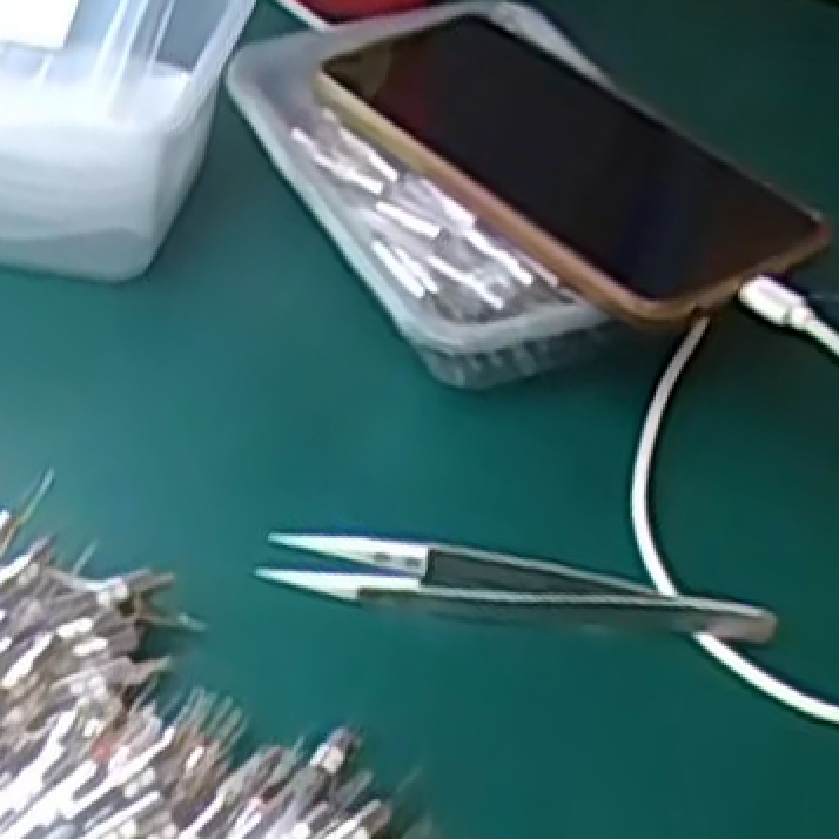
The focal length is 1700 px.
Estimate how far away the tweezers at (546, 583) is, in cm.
42.3
